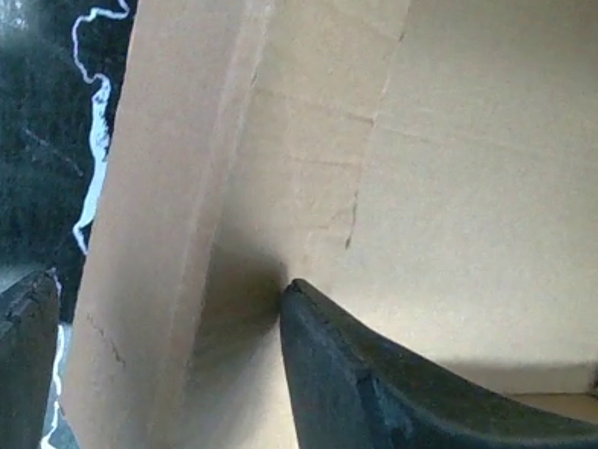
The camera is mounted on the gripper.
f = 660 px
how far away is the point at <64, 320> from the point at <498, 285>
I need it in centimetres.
15.3 cm
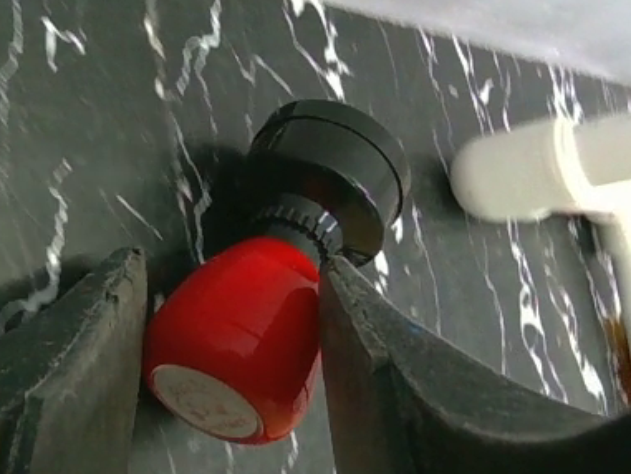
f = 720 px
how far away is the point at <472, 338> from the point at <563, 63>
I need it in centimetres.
25.1 cm
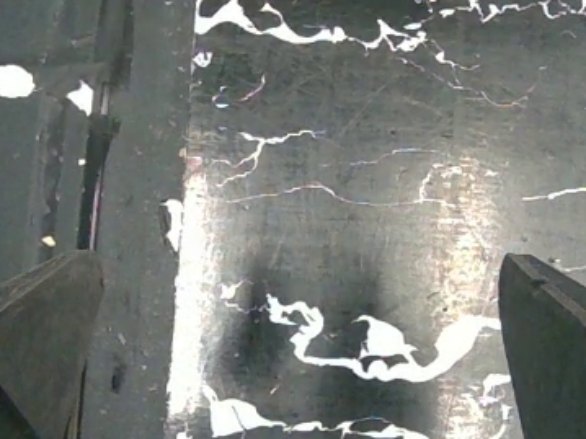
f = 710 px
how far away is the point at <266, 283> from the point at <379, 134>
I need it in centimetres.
7.1 cm
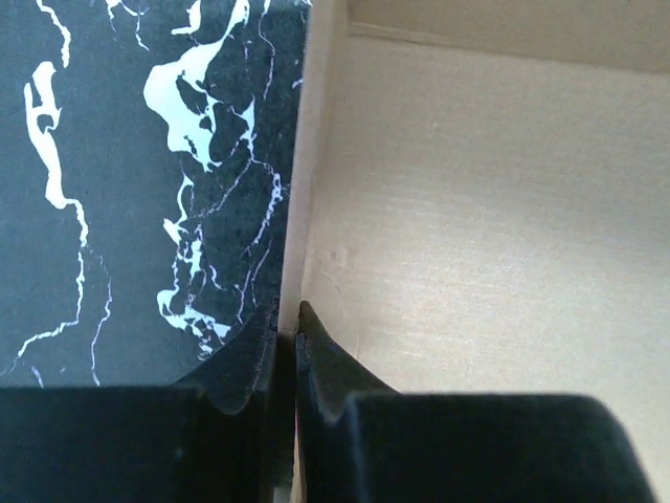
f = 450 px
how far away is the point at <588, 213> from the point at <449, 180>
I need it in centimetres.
5.0 cm
